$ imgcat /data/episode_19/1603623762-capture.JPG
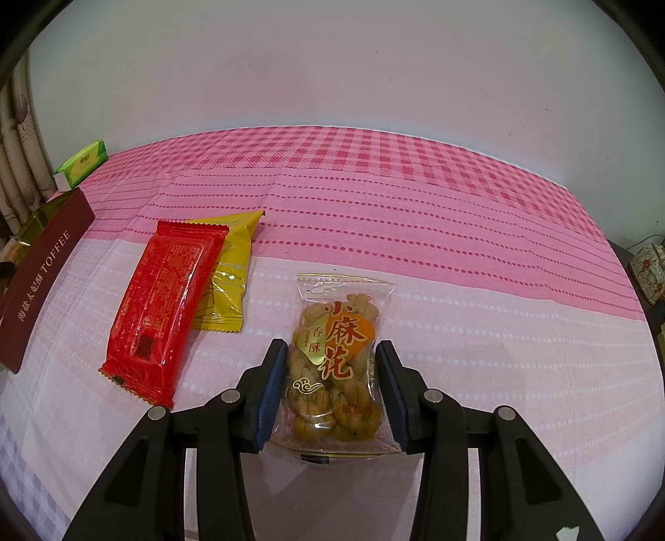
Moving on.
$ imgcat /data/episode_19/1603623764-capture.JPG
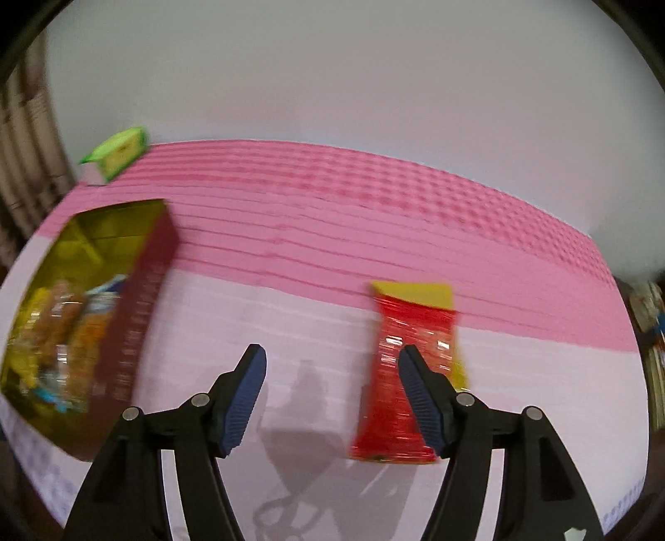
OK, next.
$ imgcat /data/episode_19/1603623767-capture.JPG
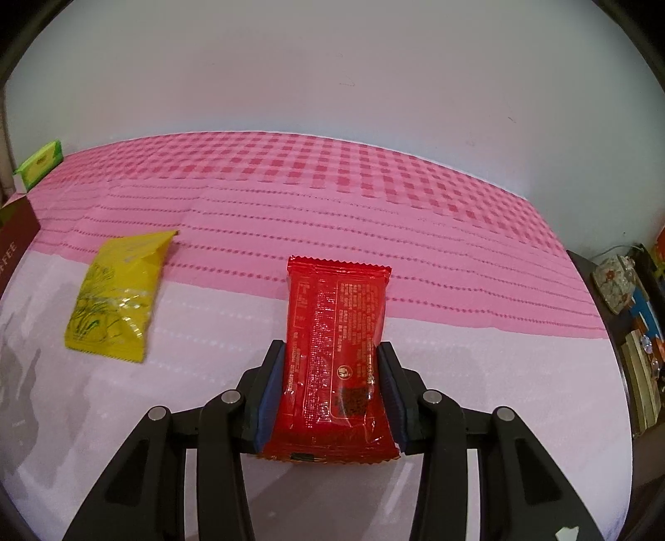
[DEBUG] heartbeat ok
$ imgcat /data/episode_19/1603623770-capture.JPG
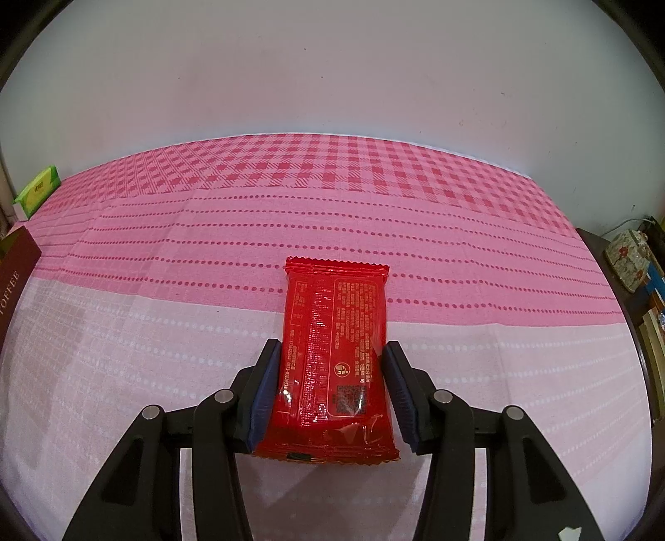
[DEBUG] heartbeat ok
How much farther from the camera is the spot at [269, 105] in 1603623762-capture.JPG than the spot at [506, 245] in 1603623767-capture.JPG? 10.6 cm
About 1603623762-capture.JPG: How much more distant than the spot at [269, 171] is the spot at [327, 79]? 4.6 cm
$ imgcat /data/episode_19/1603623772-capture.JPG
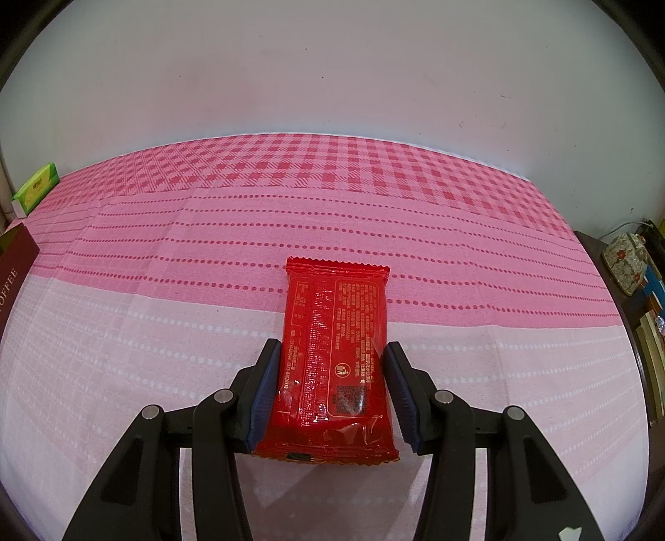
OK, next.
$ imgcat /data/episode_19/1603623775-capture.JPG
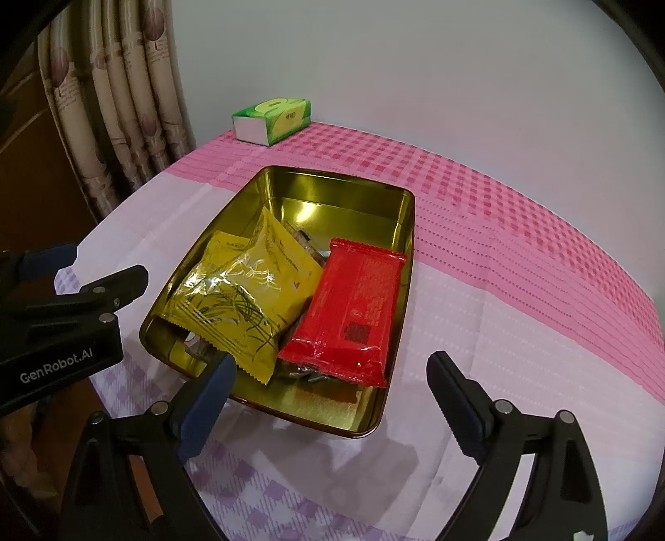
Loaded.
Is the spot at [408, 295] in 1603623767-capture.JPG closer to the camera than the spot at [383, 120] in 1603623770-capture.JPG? yes
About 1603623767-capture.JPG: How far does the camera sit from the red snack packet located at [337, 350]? 11.4 cm
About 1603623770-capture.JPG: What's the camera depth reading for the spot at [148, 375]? 11.1 cm
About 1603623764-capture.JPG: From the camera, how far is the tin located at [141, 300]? 16.2 cm
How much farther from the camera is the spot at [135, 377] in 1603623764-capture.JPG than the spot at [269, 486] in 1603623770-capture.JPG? 6.0 cm
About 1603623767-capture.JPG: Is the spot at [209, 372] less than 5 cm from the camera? no
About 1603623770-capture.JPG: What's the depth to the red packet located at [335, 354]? 11.2 cm
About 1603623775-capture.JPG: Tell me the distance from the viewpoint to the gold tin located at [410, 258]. 19.3 cm
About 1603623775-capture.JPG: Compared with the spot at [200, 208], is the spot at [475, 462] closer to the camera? yes
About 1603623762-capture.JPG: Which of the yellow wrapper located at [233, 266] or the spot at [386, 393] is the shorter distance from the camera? the spot at [386, 393]
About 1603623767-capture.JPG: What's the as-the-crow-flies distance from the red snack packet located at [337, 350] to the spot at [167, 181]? 25.4 cm
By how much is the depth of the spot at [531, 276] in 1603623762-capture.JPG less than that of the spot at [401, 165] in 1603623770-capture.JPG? 10.8 cm
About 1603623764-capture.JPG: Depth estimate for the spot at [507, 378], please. 17.7 cm
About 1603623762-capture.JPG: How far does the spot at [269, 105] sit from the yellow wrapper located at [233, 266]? 34.4 cm
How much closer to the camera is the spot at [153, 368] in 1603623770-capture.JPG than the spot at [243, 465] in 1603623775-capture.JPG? 2.8 cm
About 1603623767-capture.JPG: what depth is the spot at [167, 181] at 22.3 cm
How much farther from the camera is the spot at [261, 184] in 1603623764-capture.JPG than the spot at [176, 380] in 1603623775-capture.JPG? 12.9 cm
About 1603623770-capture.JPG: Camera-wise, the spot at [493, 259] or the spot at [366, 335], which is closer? the spot at [366, 335]
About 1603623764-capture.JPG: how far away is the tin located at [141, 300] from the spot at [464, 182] 46.8 cm
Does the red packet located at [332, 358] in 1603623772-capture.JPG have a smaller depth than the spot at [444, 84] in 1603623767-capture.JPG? yes
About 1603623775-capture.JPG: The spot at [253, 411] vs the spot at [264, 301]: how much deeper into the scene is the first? 2.2 cm
